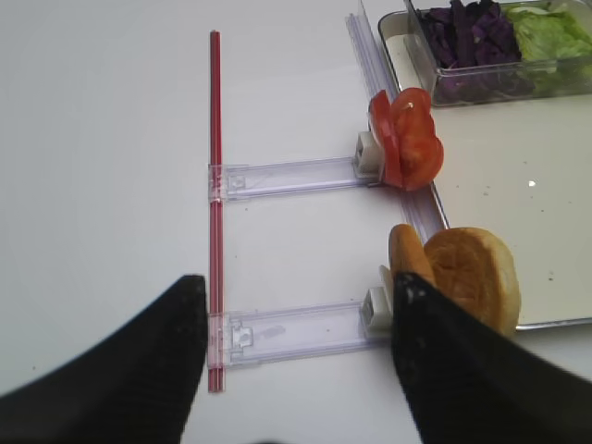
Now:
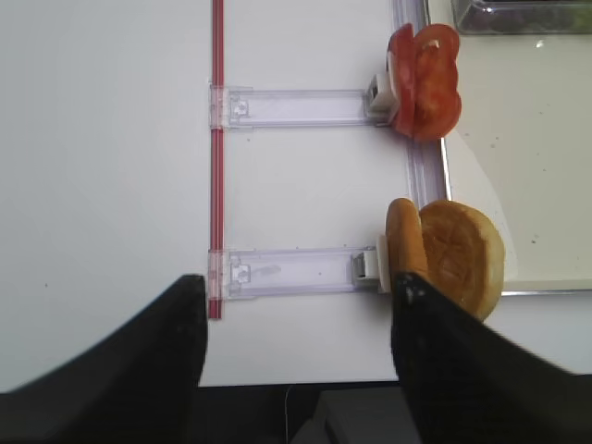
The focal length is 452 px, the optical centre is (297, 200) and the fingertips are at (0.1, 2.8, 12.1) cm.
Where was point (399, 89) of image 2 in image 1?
[381, 138]
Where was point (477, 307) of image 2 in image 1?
[499, 322]
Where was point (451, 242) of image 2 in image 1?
[458, 265]
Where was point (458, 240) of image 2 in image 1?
[463, 259]
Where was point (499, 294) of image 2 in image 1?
[518, 303]
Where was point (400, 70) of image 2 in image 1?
[380, 123]
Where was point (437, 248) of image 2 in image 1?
[445, 277]
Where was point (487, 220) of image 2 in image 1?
[488, 232]
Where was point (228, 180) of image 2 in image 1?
[228, 247]
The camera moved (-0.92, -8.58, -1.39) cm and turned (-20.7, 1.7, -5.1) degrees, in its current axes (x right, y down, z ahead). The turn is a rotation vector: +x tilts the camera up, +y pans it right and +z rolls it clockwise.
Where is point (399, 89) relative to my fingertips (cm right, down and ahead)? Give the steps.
Same point in image 1: (381, 138)
Lens distortion: small
Corrected for the turn = (381, 138) rotated by (20.7, -1.7, 5.1) degrees = (390, -36)
Parallax in y = -36 - 89 = -125 px
Pixels from centre = -36 - 200 = -236 px
Depth = (focal length · move down - pixels from centre · move ahead) / parallax = (452 · (-8.58) - (-236) · (-1.39)) / (-125) = (-3878.16 - 328.04) / (-125) = -4206.2 / (-125) = 33.6 cm
Right of the camera = (x - centre x) · depth / focal length = (399 - 297) · 33.6 / 452 = 7.6 cm
Down from the camera = (y - centre y) · depth / focal length = (89 - 200) · 33.6 / 452 = -8.3 cm
Offset = (right, down, depth) - fingertips = (7.6, -8.3, 33.6) - (0.1, 2.8, 12.1) = (7.5, -11.1, 21.5) cm
Would the fingertips close on that exact spot? no
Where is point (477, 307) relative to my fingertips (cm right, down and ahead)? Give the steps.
Same point in image 1: (499, 322)
Lens distortion: small
Corrected for the turn = (499, 322) rotated by (20.7, -1.7, 5.1) degrees = (472, 171)
Parallax in y = 171 - 307 = -136 px
Pixels from centre = 171 - 200 = -29 px
Depth = (focal length · move down - pixels from centre · move ahead) / parallax = (452 · (-8.58) - (-29) · (-1.39)) / (-136) = (-3878.16 - 40.31) / (-136) = -3918.47 / (-136) = 28.8 cm
Right of the camera = (x - centre x) · depth / focal length = (477 - 297) · 28.8 / 452 = 11.5 cm
Down from the camera = (y - centre y) · depth / focal length = (307 - 200) · 28.8 / 452 = 6.8 cm
Offset = (right, down, depth) - fingertips = (11.5, 6.8, 28.8) - (0.1, 2.8, 12.1) = (11.4, 4.0, 16.7) cm
Would the fingertips close on that exact spot? no
